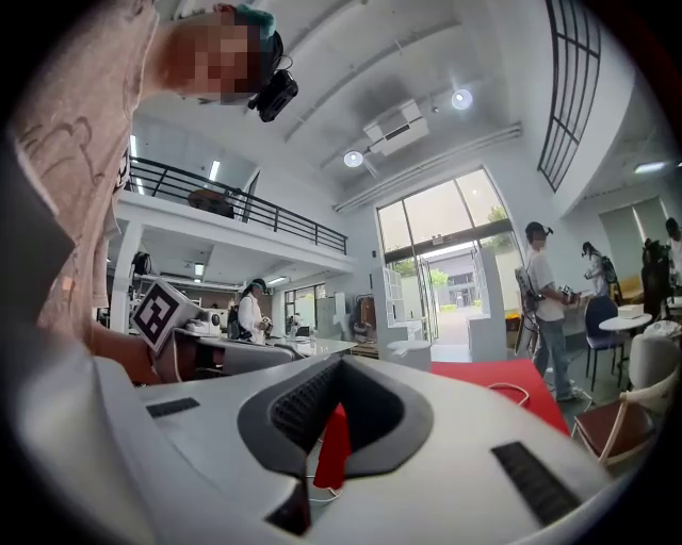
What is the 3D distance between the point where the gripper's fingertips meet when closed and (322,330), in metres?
4.675

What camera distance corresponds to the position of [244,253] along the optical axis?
3.041 metres

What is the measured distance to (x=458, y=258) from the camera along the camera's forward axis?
327.9 centimetres

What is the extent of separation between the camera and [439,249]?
11.384 ft

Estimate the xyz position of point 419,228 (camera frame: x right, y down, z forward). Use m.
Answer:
(2.019, -1.141, 3.897)

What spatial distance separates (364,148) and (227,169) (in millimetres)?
3937

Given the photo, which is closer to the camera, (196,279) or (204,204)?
(204,204)

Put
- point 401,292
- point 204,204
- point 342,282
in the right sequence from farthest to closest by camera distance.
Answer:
1. point 342,282
2. point 401,292
3. point 204,204

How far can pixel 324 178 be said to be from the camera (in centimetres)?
461.4

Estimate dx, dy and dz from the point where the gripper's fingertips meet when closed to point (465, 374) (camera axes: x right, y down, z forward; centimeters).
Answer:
(57.5, 42.2, 45.1)

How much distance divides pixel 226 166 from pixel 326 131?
2.915 metres

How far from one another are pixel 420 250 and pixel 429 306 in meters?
1.389

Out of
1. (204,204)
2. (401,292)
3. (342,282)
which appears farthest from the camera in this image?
(342,282)

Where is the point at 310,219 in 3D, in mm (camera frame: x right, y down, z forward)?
(-833, -1366, 4053)

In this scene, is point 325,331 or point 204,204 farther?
point 325,331

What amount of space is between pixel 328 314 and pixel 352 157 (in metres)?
4.114

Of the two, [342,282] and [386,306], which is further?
[342,282]

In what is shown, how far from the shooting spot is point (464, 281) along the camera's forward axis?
3131 millimetres

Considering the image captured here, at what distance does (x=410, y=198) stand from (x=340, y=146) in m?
2.463

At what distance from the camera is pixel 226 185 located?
2405 millimetres

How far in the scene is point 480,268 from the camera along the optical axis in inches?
85.33

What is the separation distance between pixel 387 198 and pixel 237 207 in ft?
12.532

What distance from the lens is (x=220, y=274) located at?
4.166m

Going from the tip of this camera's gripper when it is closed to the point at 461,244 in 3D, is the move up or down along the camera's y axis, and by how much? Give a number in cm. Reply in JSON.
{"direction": "up", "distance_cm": 68.1}

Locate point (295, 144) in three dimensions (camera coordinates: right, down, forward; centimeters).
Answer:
(-126.0, -345.1, 356.8)

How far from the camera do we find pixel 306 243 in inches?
137.93

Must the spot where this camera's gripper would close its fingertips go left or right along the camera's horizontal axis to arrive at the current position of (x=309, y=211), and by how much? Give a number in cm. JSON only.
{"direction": "left", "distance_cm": 87.1}
